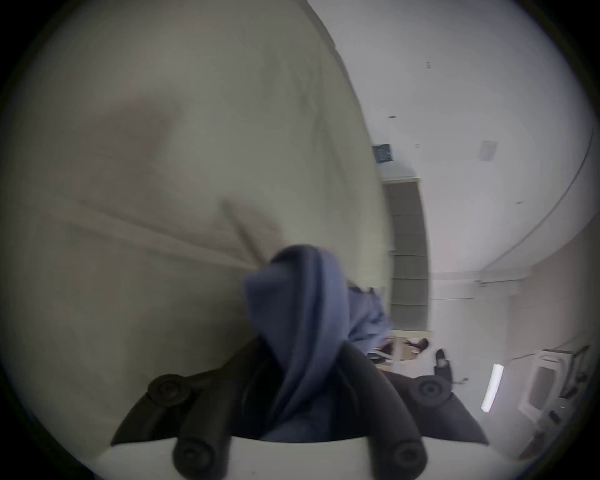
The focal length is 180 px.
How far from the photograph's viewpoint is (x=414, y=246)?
1.01m

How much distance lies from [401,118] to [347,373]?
1303mm

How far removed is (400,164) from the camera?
1214 mm

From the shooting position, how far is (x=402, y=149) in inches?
42.02

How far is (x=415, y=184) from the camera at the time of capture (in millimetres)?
1159

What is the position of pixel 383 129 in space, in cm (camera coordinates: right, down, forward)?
(56.0, -75.0, 95.7)

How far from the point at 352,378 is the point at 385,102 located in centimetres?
123.4

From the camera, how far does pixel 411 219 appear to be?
3.546ft

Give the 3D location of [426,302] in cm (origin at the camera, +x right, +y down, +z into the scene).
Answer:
(76.5, 37.7, 86.1)

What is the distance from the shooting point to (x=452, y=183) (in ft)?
3.86

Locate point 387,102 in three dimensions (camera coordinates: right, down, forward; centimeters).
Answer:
(51.9, -82.5, 76.2)

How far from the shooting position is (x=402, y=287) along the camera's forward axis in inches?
37.54

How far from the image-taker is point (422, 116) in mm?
759

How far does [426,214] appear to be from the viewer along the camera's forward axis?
3.760 ft
